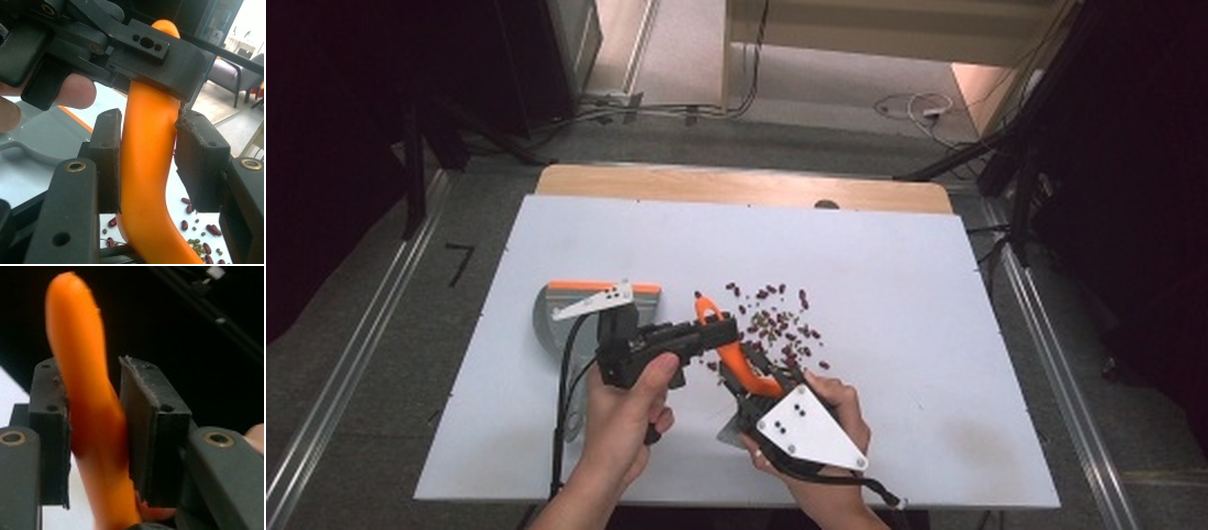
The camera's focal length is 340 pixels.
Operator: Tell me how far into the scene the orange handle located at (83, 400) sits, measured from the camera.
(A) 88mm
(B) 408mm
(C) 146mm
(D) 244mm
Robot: (A)
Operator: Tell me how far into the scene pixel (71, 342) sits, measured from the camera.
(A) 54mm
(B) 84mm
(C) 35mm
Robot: (B)
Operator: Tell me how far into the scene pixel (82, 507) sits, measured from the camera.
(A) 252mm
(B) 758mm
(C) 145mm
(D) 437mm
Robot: (D)
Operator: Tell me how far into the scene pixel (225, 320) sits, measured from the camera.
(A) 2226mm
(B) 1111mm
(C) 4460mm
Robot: (B)
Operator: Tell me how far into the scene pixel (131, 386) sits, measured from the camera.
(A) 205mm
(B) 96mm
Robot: (B)
